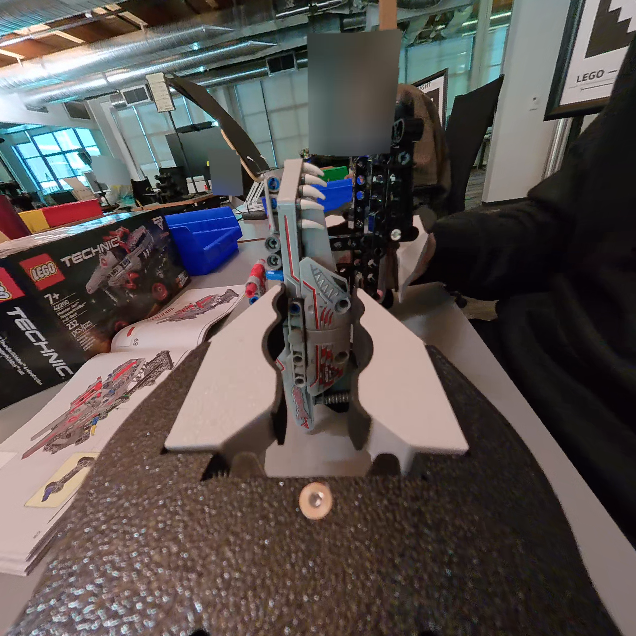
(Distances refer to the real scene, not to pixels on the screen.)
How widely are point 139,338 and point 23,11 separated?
489.8cm

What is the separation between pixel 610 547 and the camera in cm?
12.5

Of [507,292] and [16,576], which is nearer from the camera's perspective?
[16,576]

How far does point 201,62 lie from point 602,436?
6.917m

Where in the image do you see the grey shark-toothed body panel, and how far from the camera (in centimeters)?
(309, 275), 12.7 centimeters

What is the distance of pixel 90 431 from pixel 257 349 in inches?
9.36

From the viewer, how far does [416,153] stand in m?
0.999

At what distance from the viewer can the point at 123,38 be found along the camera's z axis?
420.5 centimetres

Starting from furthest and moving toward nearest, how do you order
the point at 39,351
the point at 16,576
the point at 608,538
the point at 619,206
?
1. the point at 39,351
2. the point at 619,206
3. the point at 16,576
4. the point at 608,538

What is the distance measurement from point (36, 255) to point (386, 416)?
14.62 inches

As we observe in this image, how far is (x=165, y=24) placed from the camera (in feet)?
13.746

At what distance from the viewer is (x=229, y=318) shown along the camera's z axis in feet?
1.240

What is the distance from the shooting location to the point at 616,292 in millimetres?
208

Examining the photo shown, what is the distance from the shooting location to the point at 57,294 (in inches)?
11.18

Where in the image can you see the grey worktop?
[444,330]

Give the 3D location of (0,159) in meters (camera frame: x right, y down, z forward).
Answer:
(-5.643, -2.808, 4.737)

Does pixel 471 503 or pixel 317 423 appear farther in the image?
pixel 317 423

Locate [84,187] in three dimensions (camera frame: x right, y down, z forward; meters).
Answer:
(-3.899, -2.183, 4.458)

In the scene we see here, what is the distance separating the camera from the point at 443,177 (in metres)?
1.098
